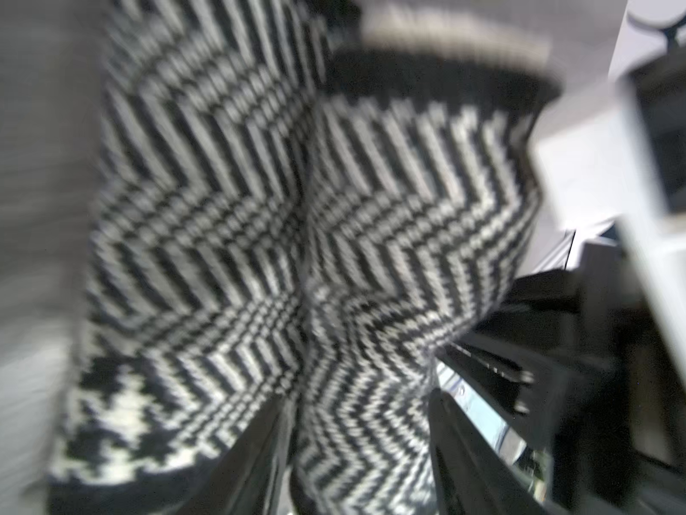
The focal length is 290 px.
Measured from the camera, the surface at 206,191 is 11.0 cm away.
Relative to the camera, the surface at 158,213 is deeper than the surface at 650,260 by 3.9 cm.
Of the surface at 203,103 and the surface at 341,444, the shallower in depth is the surface at 203,103.
